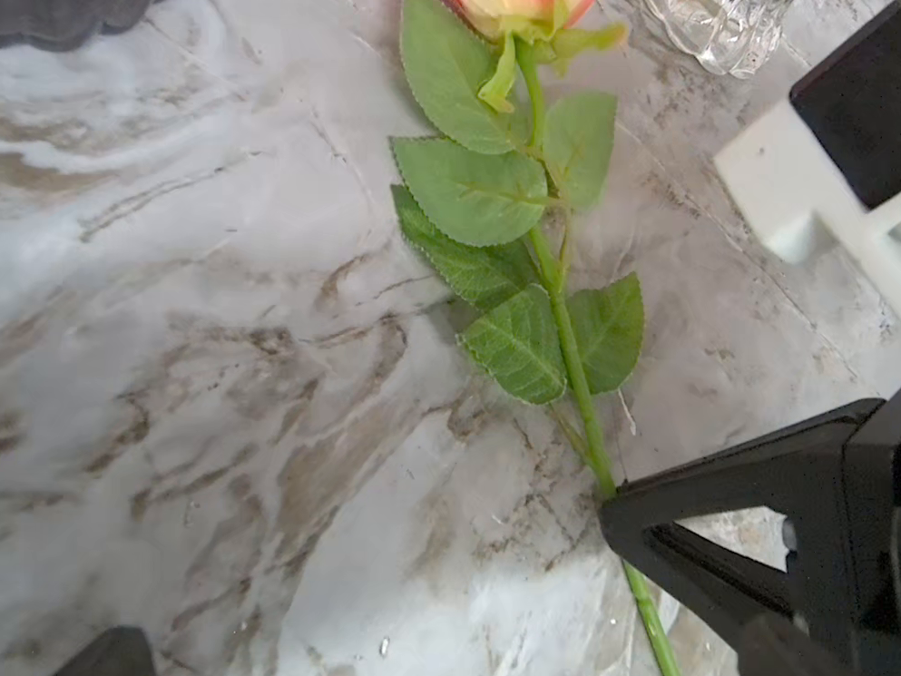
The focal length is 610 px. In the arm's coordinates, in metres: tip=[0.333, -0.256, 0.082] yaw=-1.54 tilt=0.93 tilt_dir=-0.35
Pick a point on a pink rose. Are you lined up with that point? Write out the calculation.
Pink rose: pixel (553, 265)
Where the gripper would land, going straight down: (318, 617)
Gap right in the picture ~ 0.072 m
Gap up in the picture ~ 0.100 m
Picture right, in the arm's axes = (cos(yaw), sin(yaw)) = (cos(-1.54), sin(-1.54)) = (0.031, -1.000)
Picture up, in the arm's axes = (-sin(yaw), cos(yaw)) = (1.000, 0.031)
Move = gap right * picture right + gap up * picture up = 0.072 * (0.031, -1.000) + 0.100 * (1.000, 0.031) = (0.102, -0.069) m
New position = tip + move = (0.333, -0.256) + (0.102, -0.069) = (0.435, -0.325) m
Distance to move = sqrt(0.102**2 + (-0.069)**2) = 0.123 m
Lined up (within 0.02 m)? 0.123 >= 0.02, so no
